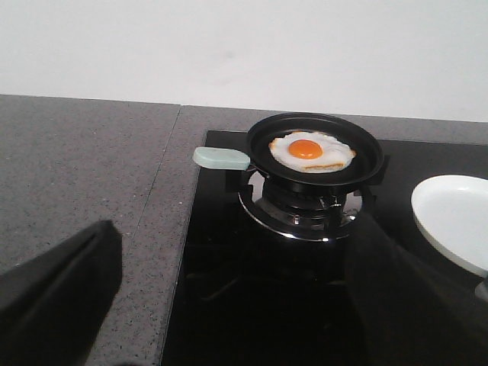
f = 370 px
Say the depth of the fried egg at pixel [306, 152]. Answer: The camera sees the fried egg at pixel [306, 152] at a depth of 45.8 cm.
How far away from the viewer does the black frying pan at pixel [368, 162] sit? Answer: The range from the camera to the black frying pan at pixel [368, 162] is 44.3 cm.
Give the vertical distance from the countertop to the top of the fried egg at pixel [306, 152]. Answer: Measured up from the countertop, the highest point of the fried egg at pixel [306, 152] is at 8.2 cm.
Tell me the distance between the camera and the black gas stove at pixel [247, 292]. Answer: From where the picture was taken, the black gas stove at pixel [247, 292] is about 37.7 cm away.
